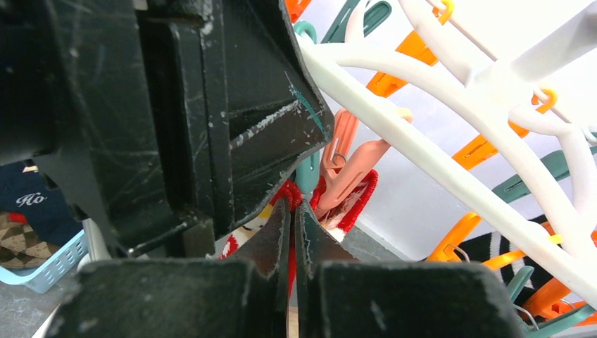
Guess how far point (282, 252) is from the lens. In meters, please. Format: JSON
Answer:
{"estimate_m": 0.083}
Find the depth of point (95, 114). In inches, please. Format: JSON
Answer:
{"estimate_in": 1.6}
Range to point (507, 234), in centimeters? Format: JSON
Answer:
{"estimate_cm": 12.8}
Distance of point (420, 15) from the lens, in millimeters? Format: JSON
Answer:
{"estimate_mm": 165}
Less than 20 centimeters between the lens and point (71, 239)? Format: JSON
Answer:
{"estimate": false}
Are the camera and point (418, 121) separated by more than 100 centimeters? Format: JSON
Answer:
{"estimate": false}
